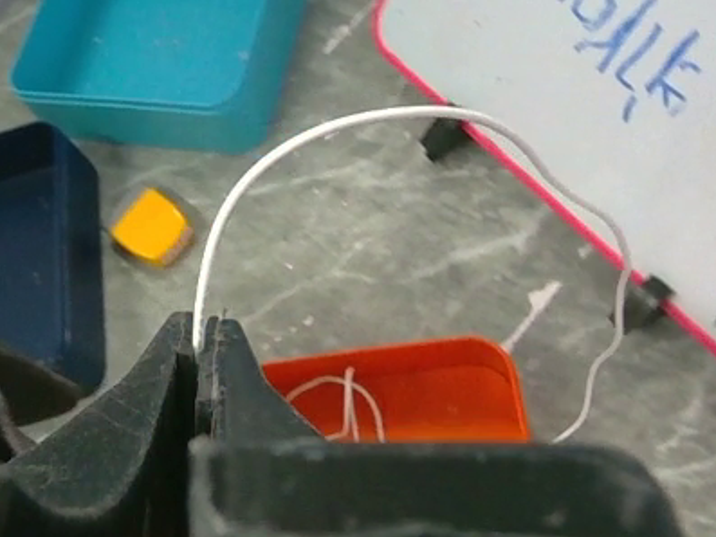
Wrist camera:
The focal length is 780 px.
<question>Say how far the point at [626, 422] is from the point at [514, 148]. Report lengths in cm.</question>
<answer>Approximately 15.9 centimeters.</answer>
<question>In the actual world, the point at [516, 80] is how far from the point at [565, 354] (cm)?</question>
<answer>Approximately 15.4 centimeters.</answer>
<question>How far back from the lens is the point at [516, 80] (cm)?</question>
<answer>Approximately 45.1 centimeters.</answer>
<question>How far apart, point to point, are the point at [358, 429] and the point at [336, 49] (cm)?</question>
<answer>Approximately 27.0 centimeters.</answer>
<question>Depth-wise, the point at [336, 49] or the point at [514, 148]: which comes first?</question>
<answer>The point at [514, 148].</answer>
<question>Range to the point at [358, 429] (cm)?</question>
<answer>Approximately 45.0 centimeters.</answer>
